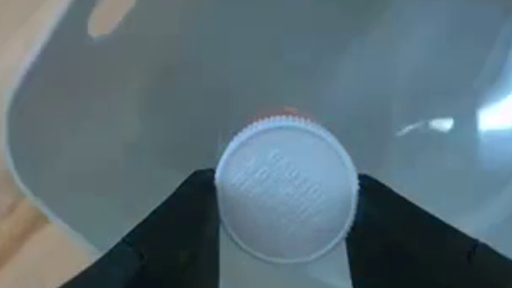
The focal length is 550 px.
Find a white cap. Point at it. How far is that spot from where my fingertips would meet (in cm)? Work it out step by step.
Where the fingertips would meet: pixel (285, 195), depth: about 11.0 cm
White cap: pixel (284, 173), depth: about 9.7 cm
Forward = object depth - fingertip depth = 9.7 - 11.0 = -1.3 cm
Right of the fingertips: about -0.1 cm
Down from the fingertips: about -0.6 cm
Total distance = sqrt(forward^2 + right^2 + down^2) = sqrt((-1.3)^2 + (-0.1)^2 + (-0.6)^2) = 1.4 cm
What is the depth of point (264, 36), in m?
0.209
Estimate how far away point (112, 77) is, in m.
0.172
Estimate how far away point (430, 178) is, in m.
0.205
